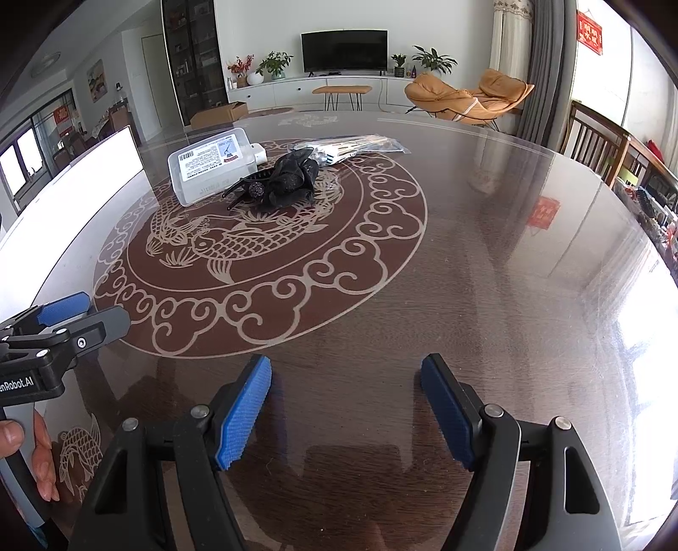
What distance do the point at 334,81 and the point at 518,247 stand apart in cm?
281.4

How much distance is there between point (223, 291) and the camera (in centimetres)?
15.5

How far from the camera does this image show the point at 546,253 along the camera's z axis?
170mm

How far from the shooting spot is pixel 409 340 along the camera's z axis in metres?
0.130

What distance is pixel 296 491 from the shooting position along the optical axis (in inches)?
3.37

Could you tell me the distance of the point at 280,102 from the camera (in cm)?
229.4

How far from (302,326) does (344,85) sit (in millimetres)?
2840

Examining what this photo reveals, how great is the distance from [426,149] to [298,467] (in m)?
0.351

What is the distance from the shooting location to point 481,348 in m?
0.125

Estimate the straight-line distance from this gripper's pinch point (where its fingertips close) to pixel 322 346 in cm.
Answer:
1.4

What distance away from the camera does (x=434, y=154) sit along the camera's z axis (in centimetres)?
28.2

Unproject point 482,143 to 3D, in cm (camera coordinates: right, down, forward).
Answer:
(22.4, -23.5, 32.8)

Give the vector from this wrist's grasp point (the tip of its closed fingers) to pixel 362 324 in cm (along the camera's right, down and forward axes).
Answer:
(0.9, -1.8, 0.8)

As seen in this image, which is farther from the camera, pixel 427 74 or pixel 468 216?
pixel 427 74

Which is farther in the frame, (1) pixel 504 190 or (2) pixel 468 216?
(1) pixel 504 190

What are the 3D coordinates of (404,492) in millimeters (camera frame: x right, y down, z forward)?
(26, 86, 84)

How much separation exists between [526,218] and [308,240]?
0.205 m

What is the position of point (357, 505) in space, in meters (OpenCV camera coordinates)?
(0.006, 0.090, 0.082)

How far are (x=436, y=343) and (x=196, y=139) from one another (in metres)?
0.559

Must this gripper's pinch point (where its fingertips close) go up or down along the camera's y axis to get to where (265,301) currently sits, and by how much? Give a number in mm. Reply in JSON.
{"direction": "up", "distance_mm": 29}

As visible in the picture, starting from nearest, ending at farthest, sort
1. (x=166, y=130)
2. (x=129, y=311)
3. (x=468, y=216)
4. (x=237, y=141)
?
(x=129, y=311) < (x=468, y=216) < (x=237, y=141) < (x=166, y=130)

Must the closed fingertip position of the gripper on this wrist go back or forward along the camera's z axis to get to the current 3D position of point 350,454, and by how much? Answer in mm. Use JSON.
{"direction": "back", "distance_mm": 33}

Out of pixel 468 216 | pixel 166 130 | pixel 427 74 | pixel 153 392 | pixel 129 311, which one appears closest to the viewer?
pixel 153 392

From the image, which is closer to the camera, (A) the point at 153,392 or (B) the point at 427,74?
(A) the point at 153,392

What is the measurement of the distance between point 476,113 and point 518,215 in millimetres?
1642

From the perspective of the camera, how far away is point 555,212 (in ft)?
0.694

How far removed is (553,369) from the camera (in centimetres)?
11.0
